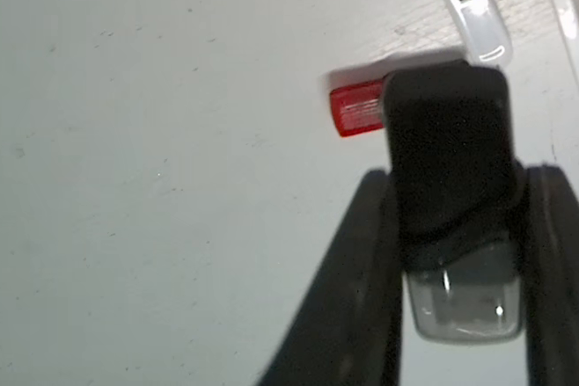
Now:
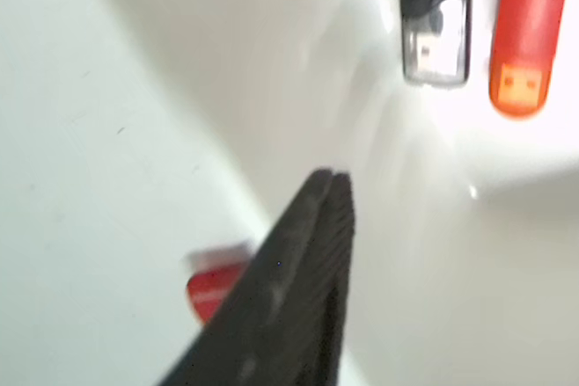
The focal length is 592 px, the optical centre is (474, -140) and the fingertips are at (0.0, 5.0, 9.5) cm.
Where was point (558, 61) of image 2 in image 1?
out of view
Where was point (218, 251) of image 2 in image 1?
[356, 69]
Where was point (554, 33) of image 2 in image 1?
out of view
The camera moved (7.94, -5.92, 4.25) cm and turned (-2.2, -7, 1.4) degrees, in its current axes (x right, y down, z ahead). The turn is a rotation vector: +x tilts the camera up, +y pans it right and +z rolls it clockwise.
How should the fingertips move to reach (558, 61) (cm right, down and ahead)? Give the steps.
In image 1: out of view, so can't triangulate
Depth by eye ≈ 17.5 cm
Right of the camera ≈ 2.5 cm
Down from the camera ≈ 5.6 cm
Offset = (right, down, depth) − fingertips = (2.5, 5.6, 17.5) − (0.0, 5.0, 9.5) = (2.5, 0.6, 8.0) cm
Between the fingers? no
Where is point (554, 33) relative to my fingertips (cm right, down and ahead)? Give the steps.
In image 1: out of view, so can't triangulate
Depth by eye ≈ 16.4 cm
Right of the camera ≈ 2.2 cm
Down from the camera ≈ 4.5 cm
Offset = (right, down, depth) − fingertips = (2.2, 4.5, 16.4) − (0.0, 5.0, 9.5) = (2.2, -0.5, 6.9) cm
Between the fingers? no
